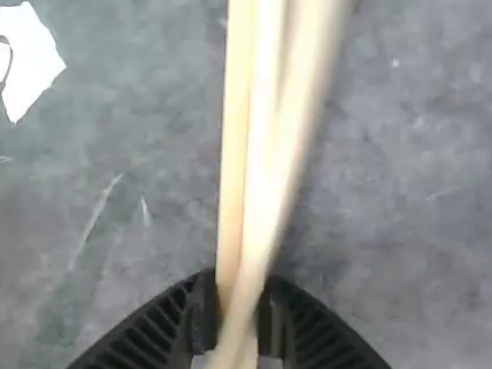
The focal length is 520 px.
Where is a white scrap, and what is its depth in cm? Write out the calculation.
Location: (24, 58)
Edges: (18, 6), (37, 98)
Apparent span = √((37 − 18)² + (98 − 6)²) = 94 px
Real span ≈ 1.6 cm
Depth = focal length × real span ÷ apparent span = 520 × 1.6 ÷ 94 = 8.9 cm
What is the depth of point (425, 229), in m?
0.11
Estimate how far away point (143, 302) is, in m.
0.12
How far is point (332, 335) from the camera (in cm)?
10.3
